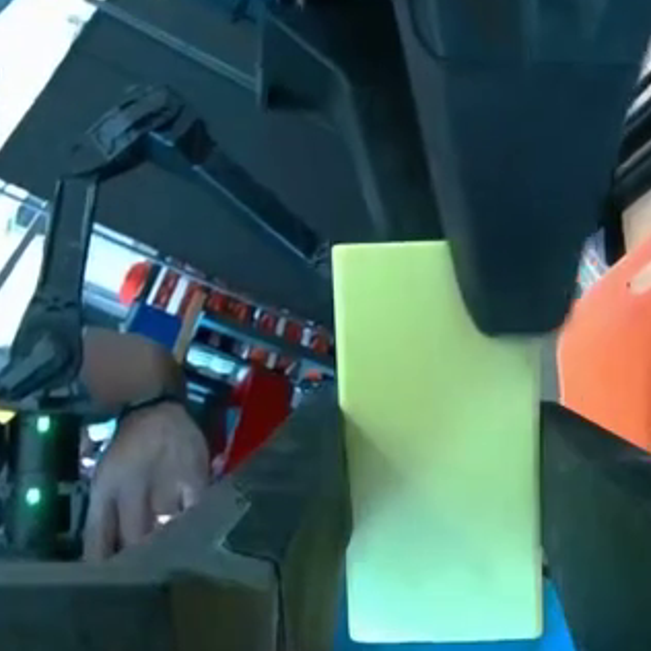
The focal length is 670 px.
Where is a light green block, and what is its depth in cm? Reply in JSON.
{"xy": [437, 382], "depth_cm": 9.6}
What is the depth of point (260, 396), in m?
3.111
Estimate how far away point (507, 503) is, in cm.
9.8
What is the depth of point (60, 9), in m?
3.828
